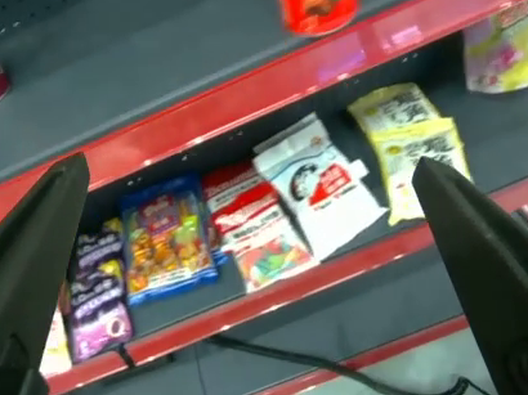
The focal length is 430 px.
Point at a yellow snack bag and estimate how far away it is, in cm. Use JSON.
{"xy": [396, 106], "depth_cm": 78.5}
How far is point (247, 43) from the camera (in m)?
0.381
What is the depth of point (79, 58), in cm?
47.7
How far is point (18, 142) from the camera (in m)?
0.412
